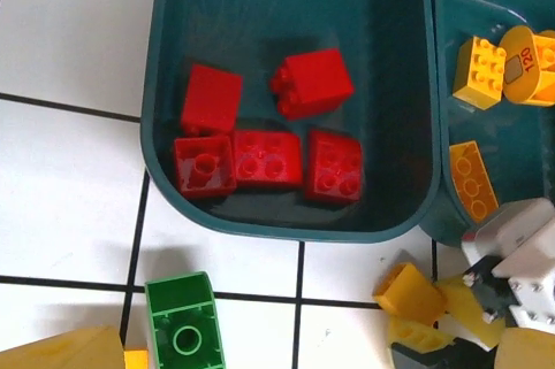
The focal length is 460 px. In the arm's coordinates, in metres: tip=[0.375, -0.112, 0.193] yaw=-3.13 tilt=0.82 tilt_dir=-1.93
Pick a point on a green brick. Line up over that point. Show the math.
Green brick: at (181, 302)
Where the gripper would land: (201, 333)
Gap right in the picture ~ -0.011 m
Gap up in the picture ~ 0.014 m
Picture right, in the arm's axes = (cos(yaw), sin(yaw)) = (cos(-3.13), sin(-3.13)) = (-1.000, -0.012)
Picture up, in the arm's axes = (-sin(yaw), cos(yaw)) = (0.012, -1.000)
Move = gap right * picture right + gap up * picture up = -0.011 * (-1.000, -0.012) + 0.014 * (0.012, -1.000) = (0.011, -0.014) m
New position = tip + move = (0.375, -0.112) + (0.011, -0.014) = (0.386, -0.126) m
Length of the move = sqrt(0.011**2 + (-0.014)**2) = 0.018 m
Lined up already (within 0.02 m)? 0.018 < 0.02, so yes
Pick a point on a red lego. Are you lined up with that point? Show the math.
Red lego: at (311, 84)
Where the gripper would land: (201, 333)
Gap right in the picture ~ 0.059 m
Gap up in the picture ~ 0.147 m
Picture right, in the arm's axes = (cos(yaw), sin(yaw)) = (cos(-3.13), sin(-3.13)) = (-1.000, -0.012)
Picture up, in the arm's axes = (-sin(yaw), cos(yaw)) = (0.012, -1.000)
Move = gap right * picture right + gap up * picture up = 0.059 * (-1.000, -0.012) + 0.147 * (0.012, -1.000) = (-0.057, -0.148) m
New position = tip + move = (0.375, -0.112) + (-0.057, -0.148) = (0.318, -0.260) m
Length of the move = sqrt((-0.057)**2 + (-0.148)**2) = 0.159 m
Lined up (within 0.02 m)? 0.159 >= 0.02, so no
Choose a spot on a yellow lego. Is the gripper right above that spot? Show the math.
Yellow lego: at (537, 66)
Where the gripper would land: (201, 333)
Gap right in the picture ~ 0.237 m
Gap up in the picture ~ 0.191 m
Picture right, in the arm's axes = (cos(yaw), sin(yaw)) = (cos(-3.13), sin(-3.13)) = (-1.000, -0.012)
Picture up, in the arm's axes = (-sin(yaw), cos(yaw)) = (0.012, -1.000)
Move = gap right * picture right + gap up * picture up = 0.237 * (-1.000, -0.012) + 0.191 * (0.012, -1.000) = (-0.235, -0.194) m
New position = tip + move = (0.375, -0.112) + (-0.235, -0.194) = (0.140, -0.306) m
Length of the move = sqrt((-0.235)**2 + (-0.194)**2) = 0.305 m
Lined up (within 0.02 m)? 0.305 >= 0.02, so no
